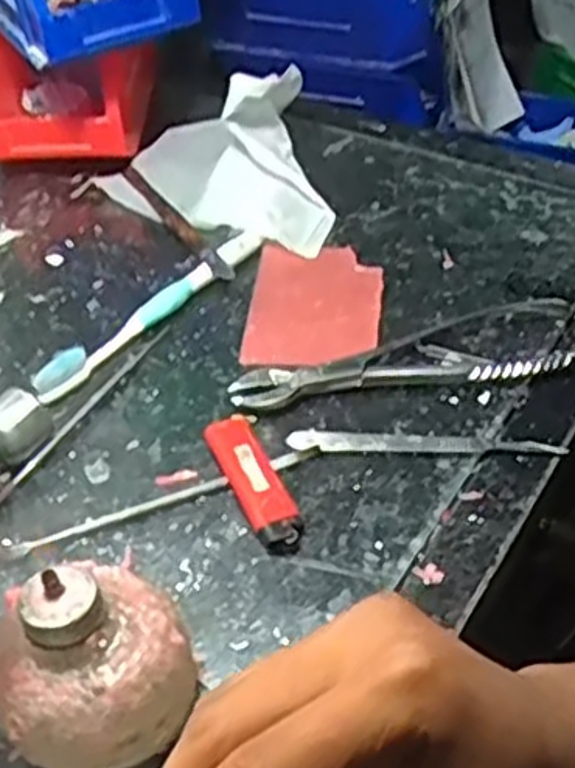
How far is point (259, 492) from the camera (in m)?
0.461
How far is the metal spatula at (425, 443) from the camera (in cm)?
49.5
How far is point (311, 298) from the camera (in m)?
0.566
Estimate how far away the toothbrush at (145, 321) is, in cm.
55.8
